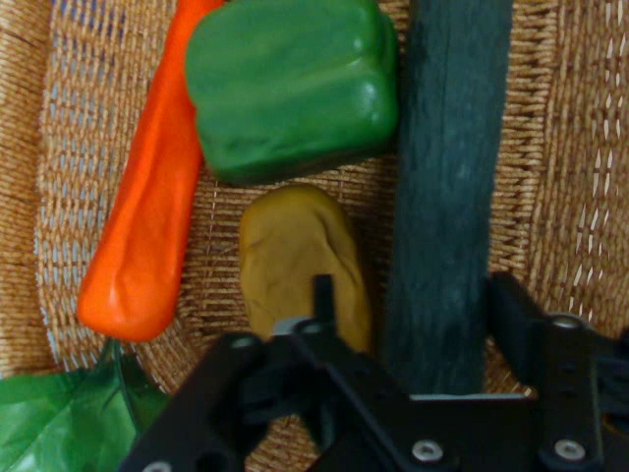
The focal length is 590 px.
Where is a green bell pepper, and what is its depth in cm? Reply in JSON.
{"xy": [291, 78], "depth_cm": 20.5}
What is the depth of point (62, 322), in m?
0.265
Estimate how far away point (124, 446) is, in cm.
24.9
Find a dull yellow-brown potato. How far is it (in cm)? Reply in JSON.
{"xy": [296, 230], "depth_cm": 21.9}
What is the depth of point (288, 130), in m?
0.207
